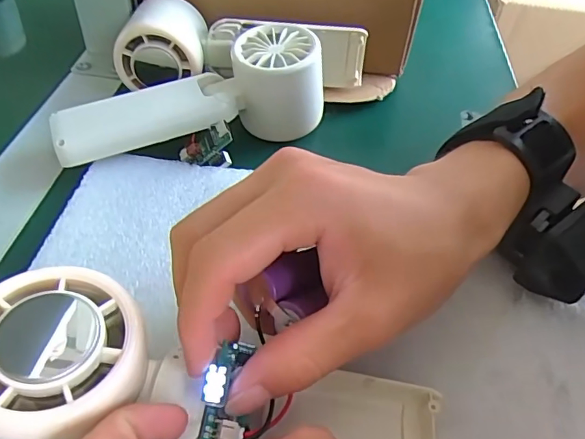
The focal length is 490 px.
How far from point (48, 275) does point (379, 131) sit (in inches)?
10.06

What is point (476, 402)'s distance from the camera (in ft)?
0.665

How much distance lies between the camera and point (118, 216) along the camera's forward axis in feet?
0.843

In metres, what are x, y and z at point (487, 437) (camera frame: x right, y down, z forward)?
(0.077, 0.086, 0.193)

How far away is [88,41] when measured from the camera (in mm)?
379

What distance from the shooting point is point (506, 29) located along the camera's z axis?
2.362 feet

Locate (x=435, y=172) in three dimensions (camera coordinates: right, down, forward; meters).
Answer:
(0.062, -0.021, 0.215)

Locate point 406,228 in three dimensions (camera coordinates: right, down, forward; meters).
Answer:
(0.039, 0.003, 0.170)

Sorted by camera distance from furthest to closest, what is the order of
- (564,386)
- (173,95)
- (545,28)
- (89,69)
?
(545,28) > (89,69) > (173,95) > (564,386)

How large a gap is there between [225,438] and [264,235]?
6.7cm

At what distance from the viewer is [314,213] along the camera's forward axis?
5.98 inches

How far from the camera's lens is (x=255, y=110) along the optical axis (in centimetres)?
30.7

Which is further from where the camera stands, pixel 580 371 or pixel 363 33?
pixel 363 33

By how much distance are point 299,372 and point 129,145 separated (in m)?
0.180

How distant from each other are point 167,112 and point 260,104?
56mm

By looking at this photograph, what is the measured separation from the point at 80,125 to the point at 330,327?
0.196 m

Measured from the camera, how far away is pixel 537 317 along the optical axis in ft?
0.763

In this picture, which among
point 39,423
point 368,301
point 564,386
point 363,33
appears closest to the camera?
point 39,423

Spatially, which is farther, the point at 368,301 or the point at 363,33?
the point at 363,33

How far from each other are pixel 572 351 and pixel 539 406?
0.035 metres

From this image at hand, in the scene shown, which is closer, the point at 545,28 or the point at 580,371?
the point at 580,371

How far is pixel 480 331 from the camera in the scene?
228mm

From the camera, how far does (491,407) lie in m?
0.201
